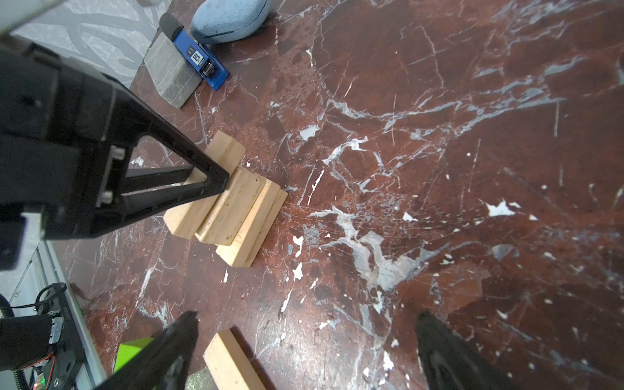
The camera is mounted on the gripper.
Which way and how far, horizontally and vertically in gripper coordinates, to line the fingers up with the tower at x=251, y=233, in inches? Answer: left by 1.7 in, down by 1.0 in
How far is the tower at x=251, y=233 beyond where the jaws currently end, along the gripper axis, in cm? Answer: 9.5 cm
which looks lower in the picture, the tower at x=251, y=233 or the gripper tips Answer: the gripper tips
